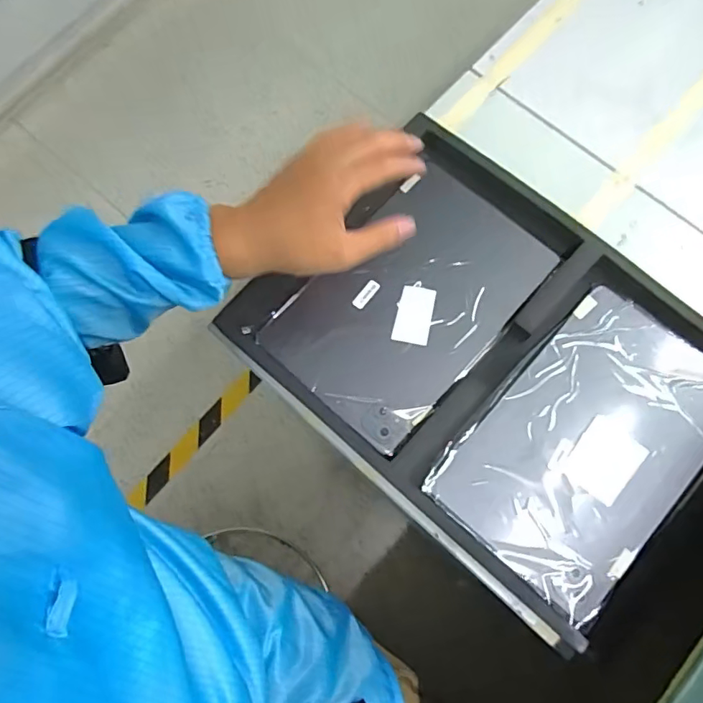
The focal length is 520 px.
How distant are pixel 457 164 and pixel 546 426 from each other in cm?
27.1

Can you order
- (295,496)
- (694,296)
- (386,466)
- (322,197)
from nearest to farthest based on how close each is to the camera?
(322,197) → (386,466) → (694,296) → (295,496)

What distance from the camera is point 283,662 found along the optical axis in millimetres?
451

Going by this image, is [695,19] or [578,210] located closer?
[578,210]

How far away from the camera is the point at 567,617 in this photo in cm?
39.8

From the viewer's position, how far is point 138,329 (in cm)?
43.3

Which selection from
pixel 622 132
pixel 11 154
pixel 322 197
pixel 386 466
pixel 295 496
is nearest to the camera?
pixel 322 197

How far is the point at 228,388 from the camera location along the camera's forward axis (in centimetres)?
108.4

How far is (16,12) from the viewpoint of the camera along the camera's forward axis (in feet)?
3.658

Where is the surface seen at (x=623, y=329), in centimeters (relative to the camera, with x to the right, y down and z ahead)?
(24.9, -1.9, 47.3)

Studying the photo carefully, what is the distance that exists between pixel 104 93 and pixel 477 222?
3.831 ft

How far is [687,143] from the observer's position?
0.543m

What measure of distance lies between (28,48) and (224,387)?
0.882 meters

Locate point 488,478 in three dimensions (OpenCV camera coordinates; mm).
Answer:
(120, 112, 444)

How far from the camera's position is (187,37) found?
1.308m

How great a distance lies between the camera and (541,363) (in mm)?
466

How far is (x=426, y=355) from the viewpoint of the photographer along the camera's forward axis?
474 millimetres

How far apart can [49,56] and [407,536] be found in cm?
137.5

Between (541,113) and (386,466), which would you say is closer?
(386,466)

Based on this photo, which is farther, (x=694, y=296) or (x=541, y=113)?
(x=541, y=113)

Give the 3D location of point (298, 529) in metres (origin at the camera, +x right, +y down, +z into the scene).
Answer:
(-0.105, 0.357, 1.007)

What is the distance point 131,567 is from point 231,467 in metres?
0.772

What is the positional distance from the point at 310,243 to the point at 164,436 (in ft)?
2.560
